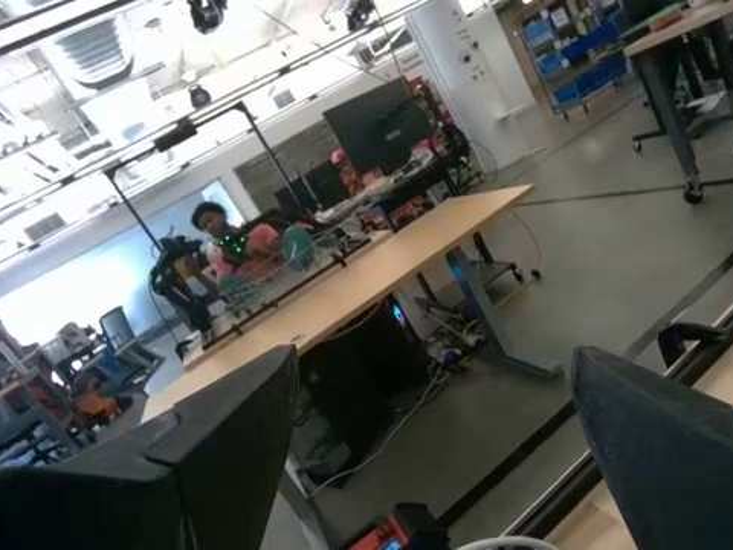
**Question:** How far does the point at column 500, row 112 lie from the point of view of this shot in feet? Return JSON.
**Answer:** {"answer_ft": 16.7}

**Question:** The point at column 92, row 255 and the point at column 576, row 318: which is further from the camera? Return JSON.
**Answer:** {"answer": "point at column 92, row 255"}

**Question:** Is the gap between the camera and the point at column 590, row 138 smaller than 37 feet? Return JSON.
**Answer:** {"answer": true}

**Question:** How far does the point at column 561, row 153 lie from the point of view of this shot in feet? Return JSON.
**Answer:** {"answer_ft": 16.8}

